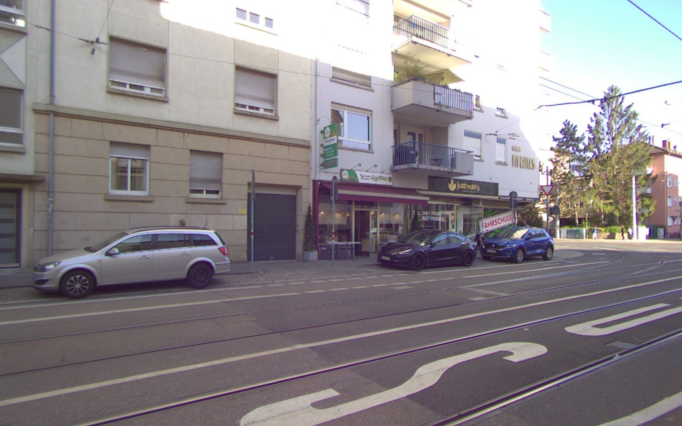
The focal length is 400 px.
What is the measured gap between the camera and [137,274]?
9.29m

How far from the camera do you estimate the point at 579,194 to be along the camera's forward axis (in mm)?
55351

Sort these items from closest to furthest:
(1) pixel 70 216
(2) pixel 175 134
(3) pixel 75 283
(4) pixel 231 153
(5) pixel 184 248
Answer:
(3) pixel 75 283
(5) pixel 184 248
(1) pixel 70 216
(2) pixel 175 134
(4) pixel 231 153

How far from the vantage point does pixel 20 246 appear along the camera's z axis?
434 inches

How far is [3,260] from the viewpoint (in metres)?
11.2

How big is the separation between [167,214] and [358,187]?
26.2ft

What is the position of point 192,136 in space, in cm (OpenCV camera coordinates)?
(-522, -258, 1384)

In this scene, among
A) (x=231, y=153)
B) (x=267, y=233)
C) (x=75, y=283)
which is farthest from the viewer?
(x=267, y=233)

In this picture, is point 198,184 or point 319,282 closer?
point 319,282

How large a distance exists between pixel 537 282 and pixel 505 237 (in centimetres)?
827

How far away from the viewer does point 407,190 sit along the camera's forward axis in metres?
19.4

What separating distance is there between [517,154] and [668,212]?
41.8 meters

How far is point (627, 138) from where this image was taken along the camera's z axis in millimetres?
52813

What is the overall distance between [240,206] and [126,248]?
584 cm

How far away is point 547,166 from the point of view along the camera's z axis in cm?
6182

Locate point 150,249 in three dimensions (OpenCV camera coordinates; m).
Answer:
(-4.61, 0.85, 9.51)

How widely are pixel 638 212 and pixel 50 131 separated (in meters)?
72.8

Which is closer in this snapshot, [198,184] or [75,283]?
[75,283]

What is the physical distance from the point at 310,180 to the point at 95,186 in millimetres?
7826

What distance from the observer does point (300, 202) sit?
16392 millimetres

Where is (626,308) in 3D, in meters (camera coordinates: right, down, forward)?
(4.99, 1.61, 7.15)

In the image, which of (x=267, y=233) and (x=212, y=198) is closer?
(x=212, y=198)

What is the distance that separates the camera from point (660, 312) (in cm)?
700
